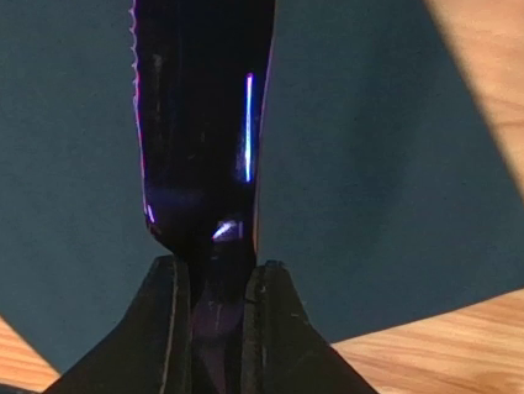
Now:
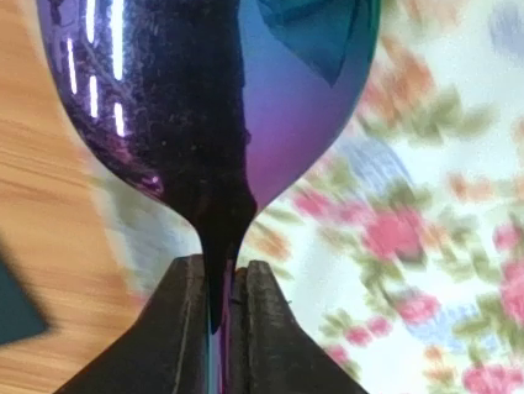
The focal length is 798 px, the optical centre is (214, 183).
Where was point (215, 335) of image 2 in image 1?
on the gripper
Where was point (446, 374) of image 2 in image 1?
out of view
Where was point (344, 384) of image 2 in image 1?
on the gripper
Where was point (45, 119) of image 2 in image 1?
out of view
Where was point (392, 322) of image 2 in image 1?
out of view
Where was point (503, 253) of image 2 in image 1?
out of view
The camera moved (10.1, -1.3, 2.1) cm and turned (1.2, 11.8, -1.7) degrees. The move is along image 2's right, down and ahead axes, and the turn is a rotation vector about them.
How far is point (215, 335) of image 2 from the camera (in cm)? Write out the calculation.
Match in image 1: it moves with the camera, so can't triangulate
Depth ≈ 11.1 cm
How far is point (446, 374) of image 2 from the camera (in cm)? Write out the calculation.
Match in image 1: out of view, so can't triangulate
Depth ≈ 25.4 cm
